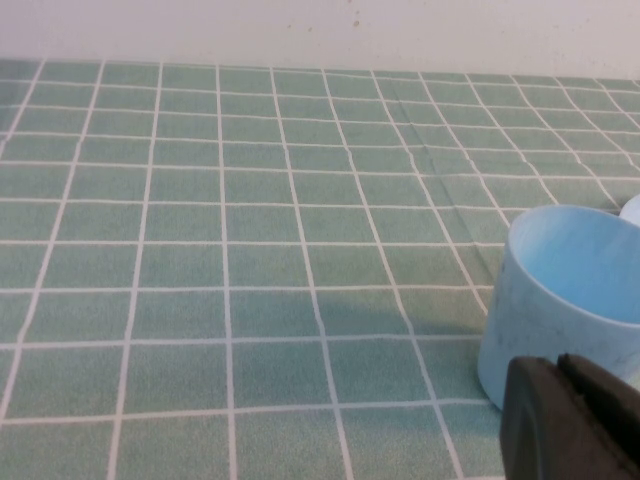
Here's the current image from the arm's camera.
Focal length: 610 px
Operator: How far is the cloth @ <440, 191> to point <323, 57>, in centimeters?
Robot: About 24.6 cm.
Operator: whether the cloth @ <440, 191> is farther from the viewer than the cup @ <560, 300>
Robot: Yes.
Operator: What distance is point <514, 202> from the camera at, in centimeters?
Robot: About 46.2 cm.
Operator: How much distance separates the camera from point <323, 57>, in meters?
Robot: About 0.632 m.
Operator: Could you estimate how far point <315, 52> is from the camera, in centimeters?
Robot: About 62.7 cm.
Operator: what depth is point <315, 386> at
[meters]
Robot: About 0.296 m.
